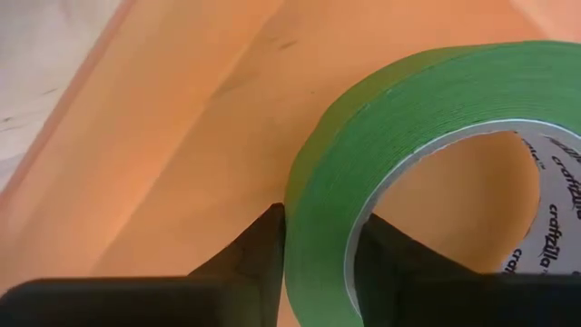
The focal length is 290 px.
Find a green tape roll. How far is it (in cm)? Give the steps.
Pixel: (455, 94)
Opposite edges: (285, 266), (554, 41)
Apparent size = √((554 − 285)² + (266 − 41)²) = 351 px
Physical size ≈ 8.6 cm
Distance = focal length × physical size ÷ apparent size = 290 × 8.6 ÷ 351 = 7.1 cm
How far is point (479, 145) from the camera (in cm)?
11.4
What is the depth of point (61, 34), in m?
0.11
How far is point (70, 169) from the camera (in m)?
0.12
